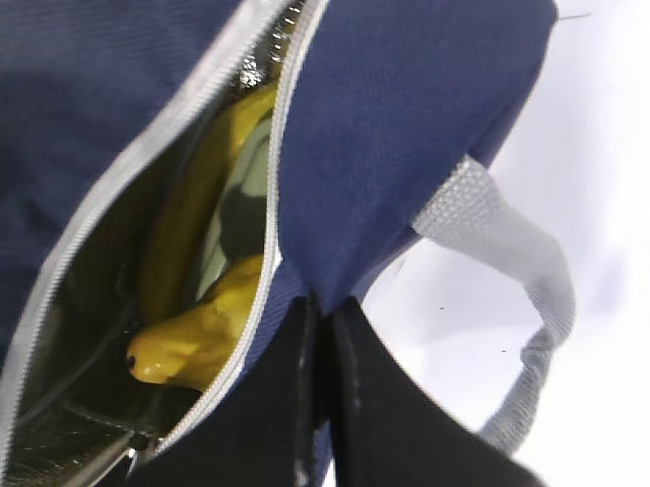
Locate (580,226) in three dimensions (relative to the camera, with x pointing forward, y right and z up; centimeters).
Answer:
(34.2, 17.3, -0.1)

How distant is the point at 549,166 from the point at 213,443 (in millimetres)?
334

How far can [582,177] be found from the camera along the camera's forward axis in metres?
0.342

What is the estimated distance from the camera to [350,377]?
82 millimetres

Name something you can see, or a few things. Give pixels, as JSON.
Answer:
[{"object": "banana", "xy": [188, 217]}, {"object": "pear", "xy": [204, 333]}, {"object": "lunch box", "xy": [242, 178]}]

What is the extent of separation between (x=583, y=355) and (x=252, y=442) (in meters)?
0.338

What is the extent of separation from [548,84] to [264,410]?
33.9cm

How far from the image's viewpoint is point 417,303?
349mm

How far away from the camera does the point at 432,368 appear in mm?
349

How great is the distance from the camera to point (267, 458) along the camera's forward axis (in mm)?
61

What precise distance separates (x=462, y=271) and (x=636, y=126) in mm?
151

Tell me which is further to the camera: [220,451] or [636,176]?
[636,176]

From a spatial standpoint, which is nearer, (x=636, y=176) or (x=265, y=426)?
(x=265, y=426)

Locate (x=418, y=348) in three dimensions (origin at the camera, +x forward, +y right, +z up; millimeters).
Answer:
(349, 64, -87)

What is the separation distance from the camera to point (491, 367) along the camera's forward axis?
0.346 m

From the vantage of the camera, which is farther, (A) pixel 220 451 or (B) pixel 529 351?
(B) pixel 529 351

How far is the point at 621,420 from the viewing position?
0.339 m

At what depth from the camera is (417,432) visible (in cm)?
6.7
